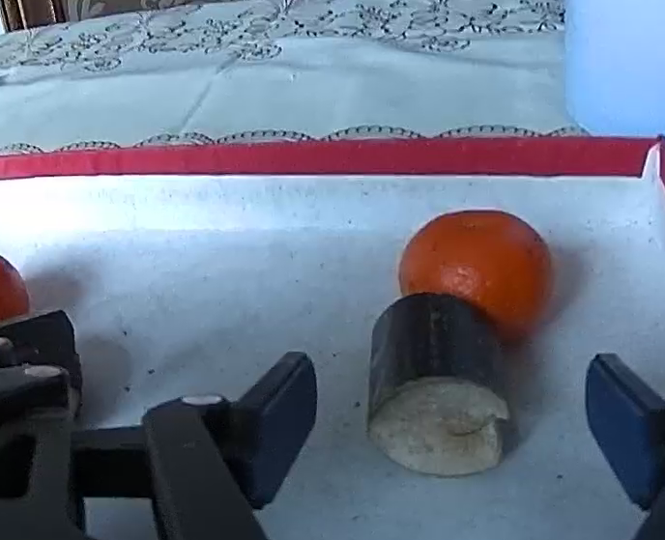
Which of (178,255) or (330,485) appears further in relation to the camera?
(178,255)

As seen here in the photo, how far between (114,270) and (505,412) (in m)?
0.17

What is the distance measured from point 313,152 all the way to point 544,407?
125mm

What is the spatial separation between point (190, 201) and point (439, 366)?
5.81 inches

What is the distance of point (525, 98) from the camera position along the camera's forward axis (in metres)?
0.35

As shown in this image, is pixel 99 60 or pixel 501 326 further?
pixel 99 60

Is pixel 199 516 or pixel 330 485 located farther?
pixel 330 485

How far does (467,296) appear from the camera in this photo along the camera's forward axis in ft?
0.60

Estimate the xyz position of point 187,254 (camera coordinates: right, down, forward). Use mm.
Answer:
(-54, -5, 266)

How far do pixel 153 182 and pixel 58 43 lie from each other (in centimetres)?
35.6

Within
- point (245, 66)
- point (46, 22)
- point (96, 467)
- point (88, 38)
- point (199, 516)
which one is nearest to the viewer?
point (199, 516)

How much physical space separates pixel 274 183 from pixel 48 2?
77.0cm

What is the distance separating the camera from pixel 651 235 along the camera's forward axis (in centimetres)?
22.8

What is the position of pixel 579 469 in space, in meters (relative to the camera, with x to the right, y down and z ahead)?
(0.059, 0.051, 0.167)

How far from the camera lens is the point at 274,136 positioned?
34.8 centimetres

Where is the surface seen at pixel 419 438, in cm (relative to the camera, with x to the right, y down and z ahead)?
(2.0, 4.0, 16.5)

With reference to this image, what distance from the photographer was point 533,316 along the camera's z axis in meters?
0.19

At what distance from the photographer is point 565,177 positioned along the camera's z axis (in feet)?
0.78

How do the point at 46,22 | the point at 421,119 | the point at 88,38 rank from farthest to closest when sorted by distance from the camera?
the point at 46,22 > the point at 88,38 > the point at 421,119

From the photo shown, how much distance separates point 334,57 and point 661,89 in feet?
0.68

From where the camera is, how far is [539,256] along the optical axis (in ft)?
0.62

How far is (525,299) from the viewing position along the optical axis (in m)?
0.19

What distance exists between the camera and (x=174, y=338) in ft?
0.76
